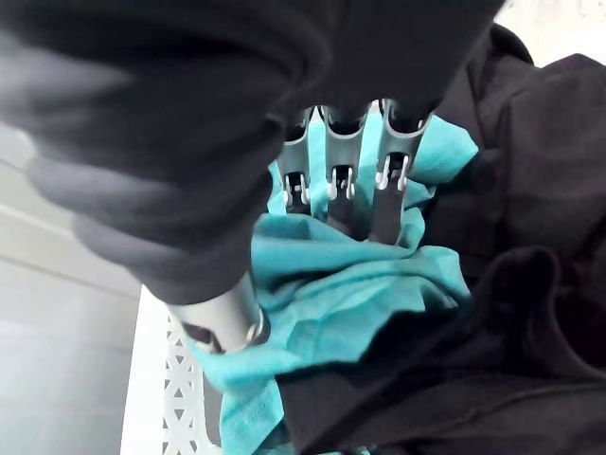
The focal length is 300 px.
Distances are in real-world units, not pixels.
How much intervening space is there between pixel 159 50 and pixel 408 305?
115 millimetres

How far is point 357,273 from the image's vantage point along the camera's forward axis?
0.402ft

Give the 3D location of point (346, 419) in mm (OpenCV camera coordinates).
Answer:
(21, 65, 110)

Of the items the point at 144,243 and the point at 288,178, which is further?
the point at 288,178

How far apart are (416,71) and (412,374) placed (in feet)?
0.359

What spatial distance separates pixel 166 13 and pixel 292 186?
109mm

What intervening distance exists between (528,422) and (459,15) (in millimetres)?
145

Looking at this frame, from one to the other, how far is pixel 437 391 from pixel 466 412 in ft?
0.039

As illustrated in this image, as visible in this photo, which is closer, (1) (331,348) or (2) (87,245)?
(2) (87,245)

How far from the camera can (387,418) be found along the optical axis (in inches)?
4.63

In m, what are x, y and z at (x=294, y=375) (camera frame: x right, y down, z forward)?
(0.002, 0.054, 0.120)

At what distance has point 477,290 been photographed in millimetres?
133

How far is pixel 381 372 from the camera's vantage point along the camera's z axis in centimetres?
11.7

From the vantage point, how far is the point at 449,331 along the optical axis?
127 millimetres

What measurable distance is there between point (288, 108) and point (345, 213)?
8.9cm

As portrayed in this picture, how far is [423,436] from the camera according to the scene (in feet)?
0.383

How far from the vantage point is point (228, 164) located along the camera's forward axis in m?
0.062

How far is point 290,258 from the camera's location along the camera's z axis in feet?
0.412

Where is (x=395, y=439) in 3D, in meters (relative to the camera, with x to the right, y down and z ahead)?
(0.041, 0.075, 0.114)

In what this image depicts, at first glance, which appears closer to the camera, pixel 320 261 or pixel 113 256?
pixel 113 256

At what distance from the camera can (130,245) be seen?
0.222 feet
